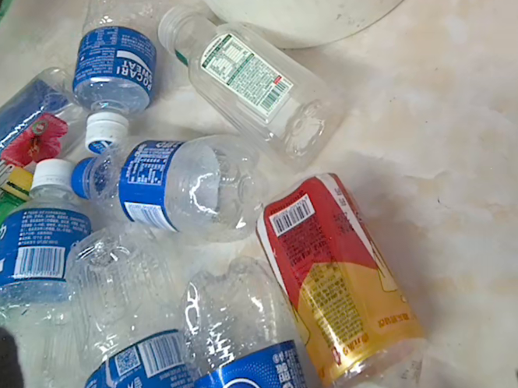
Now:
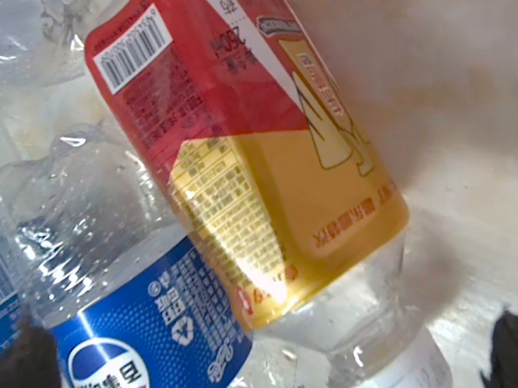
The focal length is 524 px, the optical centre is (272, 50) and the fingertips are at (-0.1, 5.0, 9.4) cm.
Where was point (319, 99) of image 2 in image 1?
[383, 259]
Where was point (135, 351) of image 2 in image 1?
out of view
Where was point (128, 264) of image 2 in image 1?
[264, 339]
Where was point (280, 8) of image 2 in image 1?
[363, 213]
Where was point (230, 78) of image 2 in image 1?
[342, 235]
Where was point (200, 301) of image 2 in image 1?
[297, 380]
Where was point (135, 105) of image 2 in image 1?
[288, 243]
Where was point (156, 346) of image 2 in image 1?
out of view
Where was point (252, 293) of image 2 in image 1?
[333, 357]
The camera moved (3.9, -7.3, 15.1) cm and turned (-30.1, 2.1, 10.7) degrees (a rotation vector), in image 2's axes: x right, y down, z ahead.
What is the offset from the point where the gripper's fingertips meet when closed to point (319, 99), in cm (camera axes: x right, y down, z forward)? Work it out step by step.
Same point in image 1: (383, 259)
Lens distortion: small, but non-square pixels can throw off triangulation
Depth by eye ~ 14.2 cm
Right of the camera = (x - centre x) * depth / focal length = (319 - 272) * 14.2 / 524 = 1.3 cm
Down from the camera = (y - centre y) * depth / focal length = (99 - 50) * 14.2 / 524 = 1.3 cm
From the fingertips = (right, down, depth) - fingertips = (1.3, 1.3, 14.2) - (-0.1, 5.0, 9.4) = (1.4, -3.7, 4.8) cm
Between the fingers? no
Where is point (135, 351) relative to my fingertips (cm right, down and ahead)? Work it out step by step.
Same point in image 1: out of view, so can't triangulate
Depth by eye ~ 14.9 cm
Right of the camera ~ -3.9 cm
Down from the camera ~ 8.1 cm
From the fingertips = (right, down, depth) - fingertips = (-3.9, 8.1, 14.9) - (-0.1, 5.0, 9.4) = (-3.8, 3.1, 5.5) cm
Between the fingers? no
